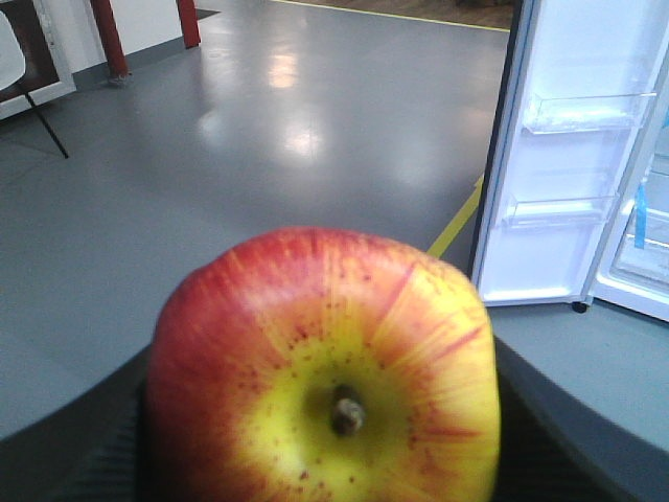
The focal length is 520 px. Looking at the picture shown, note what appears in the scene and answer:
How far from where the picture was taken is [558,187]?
1.389 metres

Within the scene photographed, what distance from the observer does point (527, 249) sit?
1.513 meters

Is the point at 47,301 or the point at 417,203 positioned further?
the point at 417,203

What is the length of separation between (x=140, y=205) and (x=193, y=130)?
77.1 cm

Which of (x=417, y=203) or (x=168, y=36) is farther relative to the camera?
(x=168, y=36)

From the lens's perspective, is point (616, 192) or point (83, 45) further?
point (83, 45)

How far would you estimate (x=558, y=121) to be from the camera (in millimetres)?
1208

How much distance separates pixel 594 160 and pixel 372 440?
56.83 inches

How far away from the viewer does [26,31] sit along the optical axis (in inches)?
111.10

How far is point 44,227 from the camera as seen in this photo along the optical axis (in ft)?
7.118

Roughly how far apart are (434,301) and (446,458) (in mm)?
25

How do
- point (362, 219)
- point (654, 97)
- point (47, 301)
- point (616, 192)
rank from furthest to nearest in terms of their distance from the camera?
point (362, 219) → point (47, 301) → point (616, 192) → point (654, 97)

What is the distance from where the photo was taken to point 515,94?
4.002ft

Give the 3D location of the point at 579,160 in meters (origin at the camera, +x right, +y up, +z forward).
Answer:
(0.638, 0.192, 1.343)

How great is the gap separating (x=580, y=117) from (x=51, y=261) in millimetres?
1858

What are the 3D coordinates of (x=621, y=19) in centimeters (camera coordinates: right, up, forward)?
(63.8, 47.7, 114.9)

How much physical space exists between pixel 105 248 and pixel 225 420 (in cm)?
215.0

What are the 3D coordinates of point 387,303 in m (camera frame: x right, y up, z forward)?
(0.009, -0.012, 0.088)

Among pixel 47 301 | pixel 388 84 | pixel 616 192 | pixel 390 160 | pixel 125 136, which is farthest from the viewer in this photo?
pixel 388 84

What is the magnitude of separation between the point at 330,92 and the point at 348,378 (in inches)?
132.00

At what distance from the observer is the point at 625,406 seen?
4.606 feet

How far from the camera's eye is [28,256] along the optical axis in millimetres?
2016

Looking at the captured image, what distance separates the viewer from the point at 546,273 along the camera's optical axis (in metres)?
1.586
